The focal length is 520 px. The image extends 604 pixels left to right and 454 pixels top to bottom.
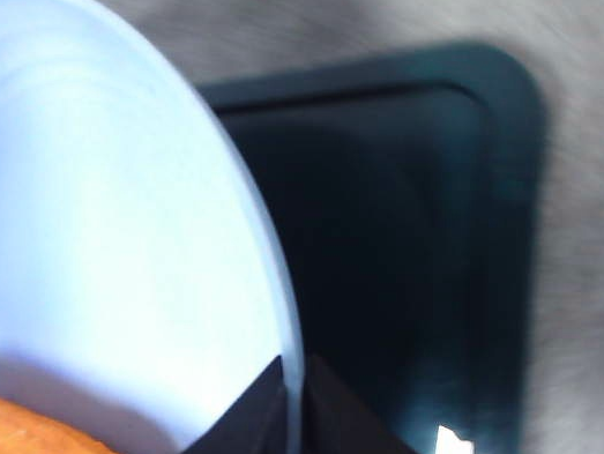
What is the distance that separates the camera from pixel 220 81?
191 mm

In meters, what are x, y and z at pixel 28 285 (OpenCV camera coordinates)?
(-0.096, 0.021, 0.182)

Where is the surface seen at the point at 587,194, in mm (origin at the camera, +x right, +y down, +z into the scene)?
(70, -8, 130)

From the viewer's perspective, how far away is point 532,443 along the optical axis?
5.15 inches

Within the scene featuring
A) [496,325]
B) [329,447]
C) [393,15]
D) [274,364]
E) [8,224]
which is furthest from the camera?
[8,224]

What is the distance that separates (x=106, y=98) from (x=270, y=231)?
74mm

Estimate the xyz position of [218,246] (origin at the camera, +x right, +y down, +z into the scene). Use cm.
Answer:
(-2.2, 0.5, 13.7)

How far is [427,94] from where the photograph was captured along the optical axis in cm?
14.9

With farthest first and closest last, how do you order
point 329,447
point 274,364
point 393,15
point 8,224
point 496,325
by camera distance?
point 8,224
point 393,15
point 496,325
point 274,364
point 329,447

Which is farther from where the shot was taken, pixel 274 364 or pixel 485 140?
pixel 485 140

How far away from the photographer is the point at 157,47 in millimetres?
213

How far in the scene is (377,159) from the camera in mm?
156

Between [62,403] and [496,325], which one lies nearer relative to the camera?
[496,325]

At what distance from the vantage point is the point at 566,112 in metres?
0.134

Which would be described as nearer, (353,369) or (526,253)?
(526,253)

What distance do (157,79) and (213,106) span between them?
2.16 inches

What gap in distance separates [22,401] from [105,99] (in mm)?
116

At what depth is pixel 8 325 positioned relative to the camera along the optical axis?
189 mm

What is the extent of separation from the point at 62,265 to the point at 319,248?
0.086m

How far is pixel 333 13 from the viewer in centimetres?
17.2

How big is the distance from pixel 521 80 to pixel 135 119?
10.2 centimetres

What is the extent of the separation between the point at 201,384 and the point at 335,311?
0.148ft

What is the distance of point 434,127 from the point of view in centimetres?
14.8
